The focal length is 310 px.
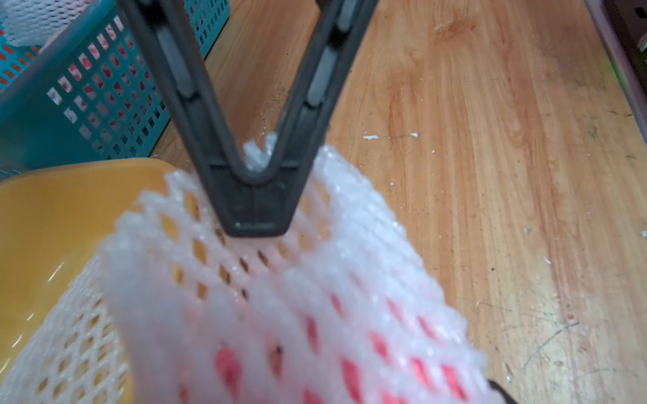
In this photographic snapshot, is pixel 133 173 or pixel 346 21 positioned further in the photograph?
pixel 133 173

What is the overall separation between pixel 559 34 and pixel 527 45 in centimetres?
2.9

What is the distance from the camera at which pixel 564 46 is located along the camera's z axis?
0.255 m

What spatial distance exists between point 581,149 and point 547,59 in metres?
0.094

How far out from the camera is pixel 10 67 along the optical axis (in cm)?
35.7

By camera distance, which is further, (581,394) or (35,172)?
(35,172)

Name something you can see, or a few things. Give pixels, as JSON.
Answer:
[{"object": "foam net", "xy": [327, 337]}]

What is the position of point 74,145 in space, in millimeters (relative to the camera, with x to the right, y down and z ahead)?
(-162, -34, 217)

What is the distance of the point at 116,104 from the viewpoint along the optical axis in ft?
0.806

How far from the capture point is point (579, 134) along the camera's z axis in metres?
0.205

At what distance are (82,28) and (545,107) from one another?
312 mm

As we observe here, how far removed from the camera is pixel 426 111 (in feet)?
0.818

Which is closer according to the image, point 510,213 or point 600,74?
point 510,213

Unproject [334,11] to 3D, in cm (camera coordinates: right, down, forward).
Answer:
(0.3, -3.5, 6.5)

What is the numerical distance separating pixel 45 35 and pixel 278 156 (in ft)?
1.441

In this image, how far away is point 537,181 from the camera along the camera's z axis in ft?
0.632

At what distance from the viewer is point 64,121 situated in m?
0.206

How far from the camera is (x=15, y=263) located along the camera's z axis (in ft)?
0.691
